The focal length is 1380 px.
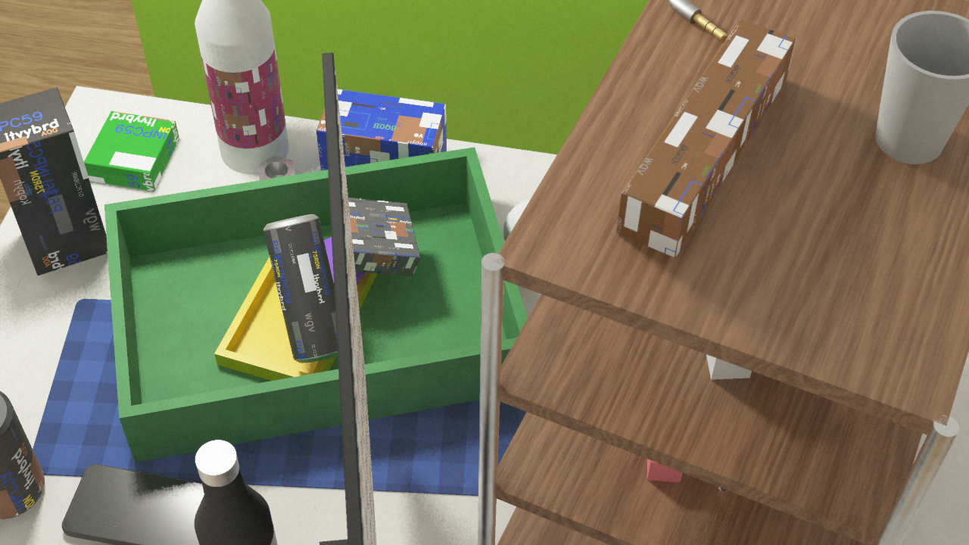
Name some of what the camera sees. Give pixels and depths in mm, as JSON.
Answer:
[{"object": "can", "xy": [303, 286], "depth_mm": 1276}]

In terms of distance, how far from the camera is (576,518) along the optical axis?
3.524 ft

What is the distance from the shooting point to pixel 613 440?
0.966 meters

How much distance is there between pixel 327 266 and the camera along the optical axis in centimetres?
129.3

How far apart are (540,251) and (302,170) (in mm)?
684

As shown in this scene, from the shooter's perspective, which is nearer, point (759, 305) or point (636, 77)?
point (759, 305)

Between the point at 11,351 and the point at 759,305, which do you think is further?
the point at 11,351

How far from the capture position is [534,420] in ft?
3.709

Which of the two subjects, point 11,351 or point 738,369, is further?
point 11,351

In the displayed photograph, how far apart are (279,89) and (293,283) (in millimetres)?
278

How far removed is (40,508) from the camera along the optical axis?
1.248 meters

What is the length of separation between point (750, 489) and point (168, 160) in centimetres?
83.4

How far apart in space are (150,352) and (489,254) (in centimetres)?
58.5

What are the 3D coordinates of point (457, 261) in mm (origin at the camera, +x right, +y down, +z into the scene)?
(-28, -11, 1430)

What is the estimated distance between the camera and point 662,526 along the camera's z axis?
3.511 feet

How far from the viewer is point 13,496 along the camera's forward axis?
47.79 inches

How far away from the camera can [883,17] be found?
3.375ft

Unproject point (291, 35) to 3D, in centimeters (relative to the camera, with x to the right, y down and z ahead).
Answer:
(-24.5, -30.0, 174.1)
